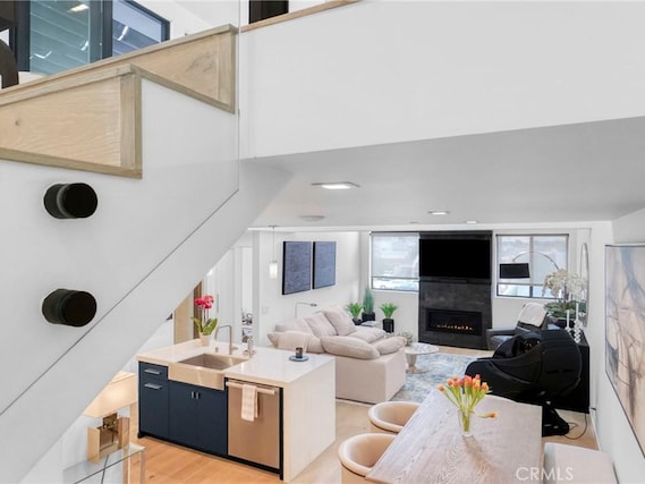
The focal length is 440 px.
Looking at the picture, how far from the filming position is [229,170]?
1.13 metres

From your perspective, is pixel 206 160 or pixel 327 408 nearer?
pixel 206 160

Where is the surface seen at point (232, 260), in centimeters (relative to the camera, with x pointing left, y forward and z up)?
(166, 806, -34)

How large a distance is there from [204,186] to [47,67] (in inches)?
96.6

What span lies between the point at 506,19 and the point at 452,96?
16 cm

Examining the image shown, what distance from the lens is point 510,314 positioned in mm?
8687

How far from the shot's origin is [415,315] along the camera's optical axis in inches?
378

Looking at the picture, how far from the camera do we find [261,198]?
125 cm

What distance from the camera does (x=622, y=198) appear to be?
1917 mm

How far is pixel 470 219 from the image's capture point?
394 centimetres

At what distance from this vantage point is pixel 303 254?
25.9ft

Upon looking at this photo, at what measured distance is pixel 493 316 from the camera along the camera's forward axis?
8.83 meters

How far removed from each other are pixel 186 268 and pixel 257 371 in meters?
3.46

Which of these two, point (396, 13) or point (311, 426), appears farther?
point (311, 426)

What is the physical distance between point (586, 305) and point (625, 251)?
3556 millimetres

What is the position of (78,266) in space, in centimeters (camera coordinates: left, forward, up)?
(42, 75, -4)

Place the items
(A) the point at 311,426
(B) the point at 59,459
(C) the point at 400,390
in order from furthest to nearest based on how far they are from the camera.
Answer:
(C) the point at 400,390 → (A) the point at 311,426 → (B) the point at 59,459

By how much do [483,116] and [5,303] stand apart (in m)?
0.88

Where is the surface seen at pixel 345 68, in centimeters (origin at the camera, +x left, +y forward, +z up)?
(-5, 98, 39)

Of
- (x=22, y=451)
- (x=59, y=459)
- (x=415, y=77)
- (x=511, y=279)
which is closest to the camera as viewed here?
(x=22, y=451)

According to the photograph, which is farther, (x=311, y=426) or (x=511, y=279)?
(x=511, y=279)

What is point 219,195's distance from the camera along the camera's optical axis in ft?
3.64

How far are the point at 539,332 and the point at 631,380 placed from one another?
13.0 ft
